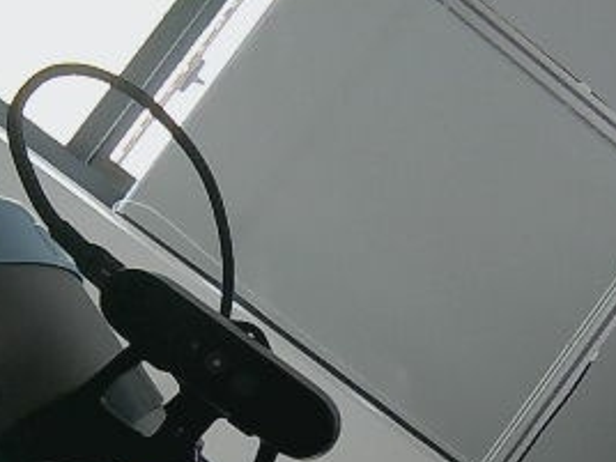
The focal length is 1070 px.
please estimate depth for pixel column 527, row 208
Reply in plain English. 2.82m or so.
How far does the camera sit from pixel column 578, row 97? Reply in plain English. 1.44m or so.
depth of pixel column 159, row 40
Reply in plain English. It's about 2.87m away.
